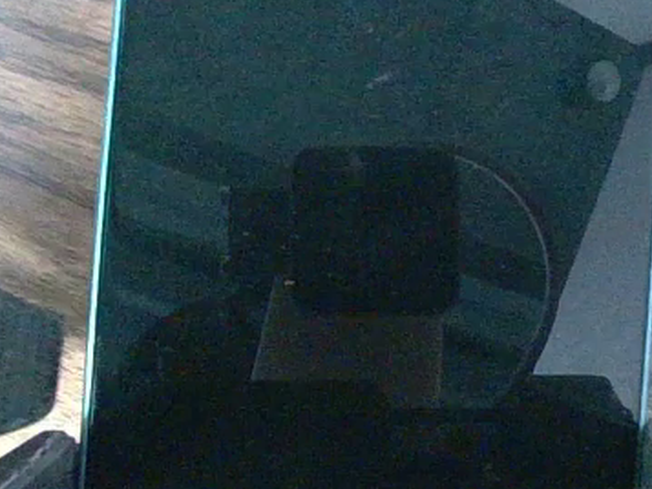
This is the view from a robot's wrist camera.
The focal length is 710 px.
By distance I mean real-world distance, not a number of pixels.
Measured point to point, the point at column 13, row 374 and the point at column 136, row 334 are 1 in apart.
The photo places the point at column 565, row 267 at a depth of 4 in.
The distance from the camera to the point at column 378, row 451 is 4 in.
Judging by eye, the point at column 13, row 374 is 4 in from the camera.
